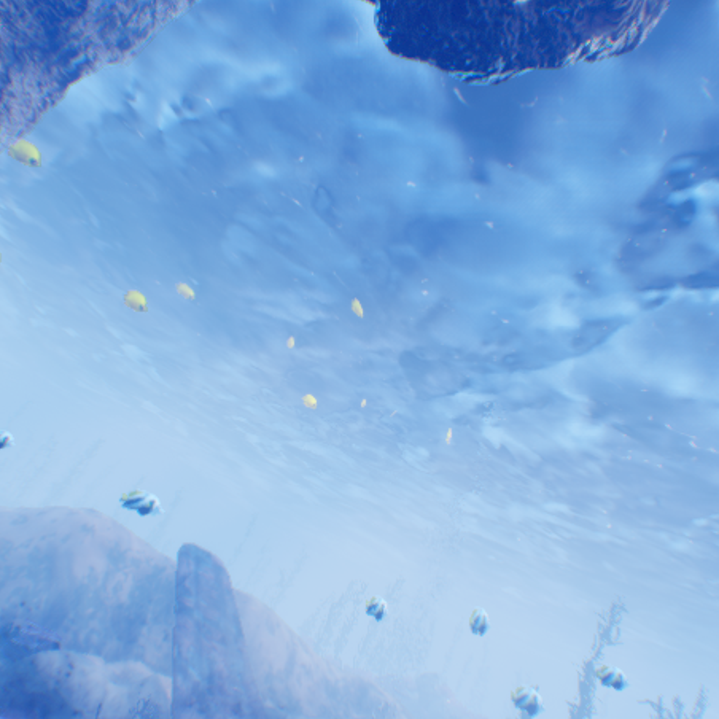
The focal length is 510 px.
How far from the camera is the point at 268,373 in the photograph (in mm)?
26018

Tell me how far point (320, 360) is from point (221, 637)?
12.6 metres

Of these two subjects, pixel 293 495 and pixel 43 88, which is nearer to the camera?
pixel 43 88

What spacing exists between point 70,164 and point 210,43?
30.6ft

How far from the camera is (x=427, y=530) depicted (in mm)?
39701

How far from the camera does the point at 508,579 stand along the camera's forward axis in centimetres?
4173

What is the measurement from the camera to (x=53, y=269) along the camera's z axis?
89.8 feet

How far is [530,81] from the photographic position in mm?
8995

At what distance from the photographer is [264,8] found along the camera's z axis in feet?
33.1

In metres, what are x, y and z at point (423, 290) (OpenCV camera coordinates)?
(1.84, -1.92, 14.83)

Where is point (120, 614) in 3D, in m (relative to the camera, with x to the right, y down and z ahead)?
(-5.95, 6.37, 12.11)

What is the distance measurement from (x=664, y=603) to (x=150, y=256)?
33.0 meters

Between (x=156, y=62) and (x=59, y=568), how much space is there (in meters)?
12.2

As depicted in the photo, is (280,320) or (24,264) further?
(24,264)

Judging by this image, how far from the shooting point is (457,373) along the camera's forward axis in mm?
17747

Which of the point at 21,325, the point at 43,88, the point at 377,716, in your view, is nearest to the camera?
the point at 43,88

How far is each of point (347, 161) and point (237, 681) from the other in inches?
468

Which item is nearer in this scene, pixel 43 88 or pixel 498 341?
pixel 43 88

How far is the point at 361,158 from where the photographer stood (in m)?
11.9

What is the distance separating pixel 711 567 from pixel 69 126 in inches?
1165

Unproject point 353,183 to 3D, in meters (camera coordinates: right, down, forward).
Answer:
(-0.14, -4.18, 12.68)

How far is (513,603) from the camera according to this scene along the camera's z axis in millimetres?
50072

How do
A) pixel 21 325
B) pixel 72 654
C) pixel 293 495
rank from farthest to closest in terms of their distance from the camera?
pixel 293 495 → pixel 21 325 → pixel 72 654
